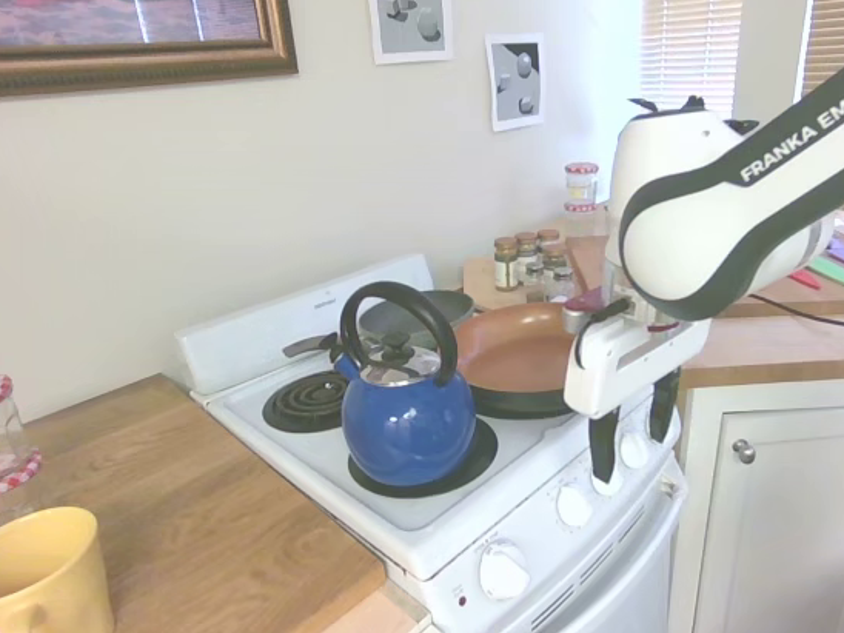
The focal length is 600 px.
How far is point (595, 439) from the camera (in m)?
0.592
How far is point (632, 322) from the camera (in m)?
0.534
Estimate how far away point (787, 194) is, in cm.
34.2
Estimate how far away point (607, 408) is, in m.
0.555
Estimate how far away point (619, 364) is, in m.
0.535
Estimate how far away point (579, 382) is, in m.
0.525
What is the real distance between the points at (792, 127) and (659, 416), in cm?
37.9
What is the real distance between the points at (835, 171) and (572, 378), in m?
0.268
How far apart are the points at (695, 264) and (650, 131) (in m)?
0.150
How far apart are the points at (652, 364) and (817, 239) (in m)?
0.188
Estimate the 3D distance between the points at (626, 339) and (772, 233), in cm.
19.2
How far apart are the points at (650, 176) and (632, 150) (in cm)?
2.7
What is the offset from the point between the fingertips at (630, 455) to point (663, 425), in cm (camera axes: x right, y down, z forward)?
3.7, -2.9, 0.8
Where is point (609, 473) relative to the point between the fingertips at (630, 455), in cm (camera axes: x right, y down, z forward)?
-3.2, 0.9, -3.6
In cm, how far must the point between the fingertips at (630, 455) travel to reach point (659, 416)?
5.2
